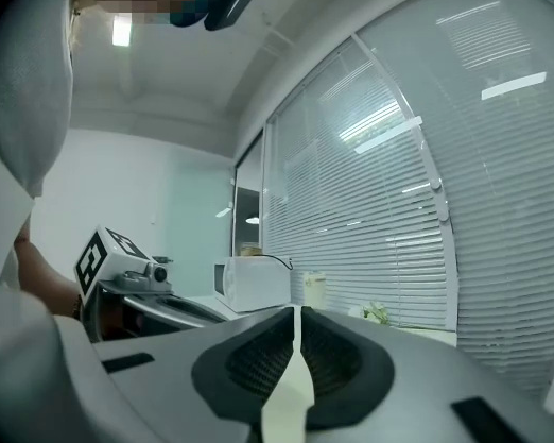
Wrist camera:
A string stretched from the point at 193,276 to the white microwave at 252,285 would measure 1.32 meters.
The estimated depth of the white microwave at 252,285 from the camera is 0.68 meters.
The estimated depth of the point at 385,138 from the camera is 0.50 meters.
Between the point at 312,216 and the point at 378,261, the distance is 0.41 meters.
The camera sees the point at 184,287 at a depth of 1.58 meters.
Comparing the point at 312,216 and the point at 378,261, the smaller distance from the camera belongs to the point at 378,261.
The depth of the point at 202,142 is 2.10 meters.
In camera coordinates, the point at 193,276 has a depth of 1.67 meters.
